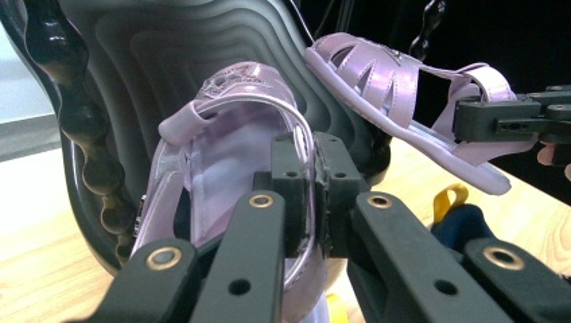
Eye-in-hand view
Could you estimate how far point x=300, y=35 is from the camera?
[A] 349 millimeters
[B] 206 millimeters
A
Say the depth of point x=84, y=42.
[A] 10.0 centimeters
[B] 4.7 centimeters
A
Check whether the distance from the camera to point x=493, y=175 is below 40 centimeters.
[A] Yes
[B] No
A
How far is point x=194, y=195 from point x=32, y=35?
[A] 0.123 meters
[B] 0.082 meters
B
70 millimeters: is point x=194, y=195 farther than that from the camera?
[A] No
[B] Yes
B
